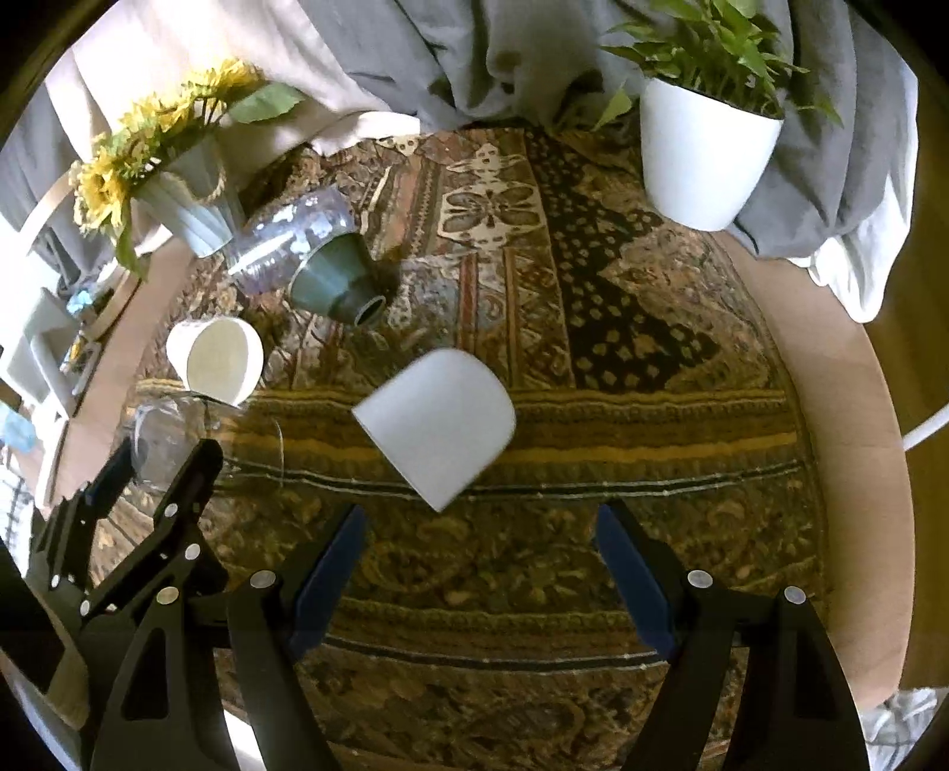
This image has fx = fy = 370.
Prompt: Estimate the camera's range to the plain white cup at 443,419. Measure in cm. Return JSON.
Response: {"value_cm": 16.3}

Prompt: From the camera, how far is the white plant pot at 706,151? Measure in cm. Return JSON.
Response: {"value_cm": 20.5}

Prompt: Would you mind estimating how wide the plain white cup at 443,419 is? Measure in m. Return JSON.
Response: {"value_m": 0.063}

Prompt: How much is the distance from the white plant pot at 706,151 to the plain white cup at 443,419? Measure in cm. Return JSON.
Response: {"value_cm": 30.5}

